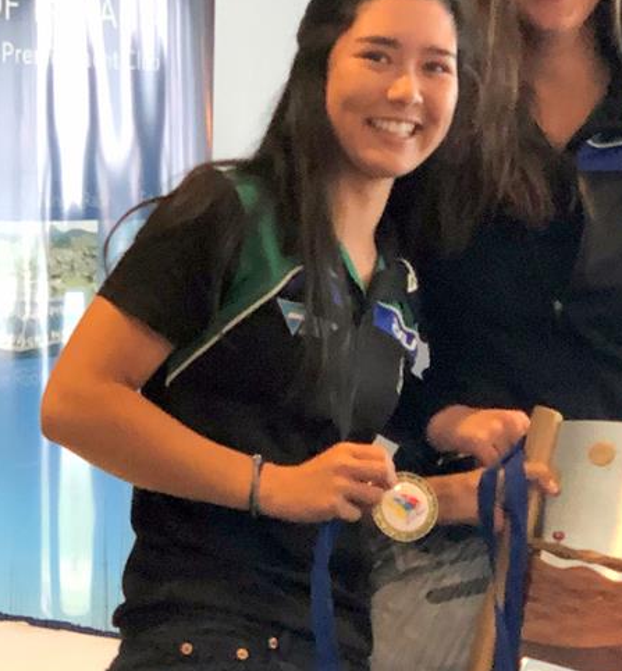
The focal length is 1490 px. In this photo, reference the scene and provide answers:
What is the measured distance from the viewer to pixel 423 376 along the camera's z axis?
5.37 feet

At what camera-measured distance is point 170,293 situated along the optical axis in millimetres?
1271

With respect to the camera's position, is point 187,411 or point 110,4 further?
point 110,4

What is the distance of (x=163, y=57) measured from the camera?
3.46 meters

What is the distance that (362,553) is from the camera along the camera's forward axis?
56.0 inches

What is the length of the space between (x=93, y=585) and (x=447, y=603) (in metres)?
2.08

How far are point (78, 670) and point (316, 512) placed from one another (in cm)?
86

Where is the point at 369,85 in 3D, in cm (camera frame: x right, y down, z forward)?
(5, -23, 138)

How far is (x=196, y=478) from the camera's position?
4.17ft

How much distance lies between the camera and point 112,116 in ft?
11.2

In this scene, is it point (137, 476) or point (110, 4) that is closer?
point (137, 476)

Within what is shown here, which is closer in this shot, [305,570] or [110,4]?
[305,570]

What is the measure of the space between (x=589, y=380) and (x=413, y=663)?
349 millimetres

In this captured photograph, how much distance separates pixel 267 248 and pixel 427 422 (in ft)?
1.14

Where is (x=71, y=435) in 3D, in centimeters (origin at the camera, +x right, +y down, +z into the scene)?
(-20, 9, 129)

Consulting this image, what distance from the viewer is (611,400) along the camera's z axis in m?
1.55

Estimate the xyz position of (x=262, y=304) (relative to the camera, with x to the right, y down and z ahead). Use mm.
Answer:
(-42, -27, 1305)

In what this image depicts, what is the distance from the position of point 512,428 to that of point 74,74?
2146 millimetres

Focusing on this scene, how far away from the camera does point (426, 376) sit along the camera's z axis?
5.35 ft

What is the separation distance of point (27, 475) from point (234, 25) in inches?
46.7

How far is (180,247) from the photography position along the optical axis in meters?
1.28
